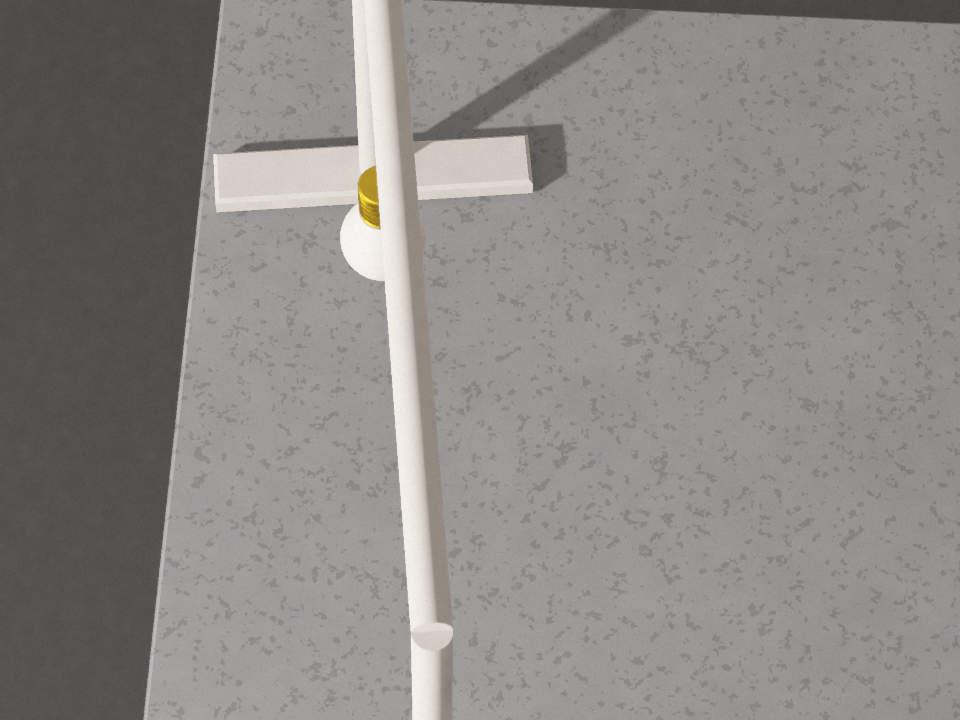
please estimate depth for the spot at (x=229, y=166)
4.9ft
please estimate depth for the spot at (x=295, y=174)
4.9ft
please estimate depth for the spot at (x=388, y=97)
3.4ft
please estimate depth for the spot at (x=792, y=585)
4.6ft
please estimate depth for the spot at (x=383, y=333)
4.8ft
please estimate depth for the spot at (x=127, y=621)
7.9ft
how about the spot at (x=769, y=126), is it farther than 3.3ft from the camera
yes
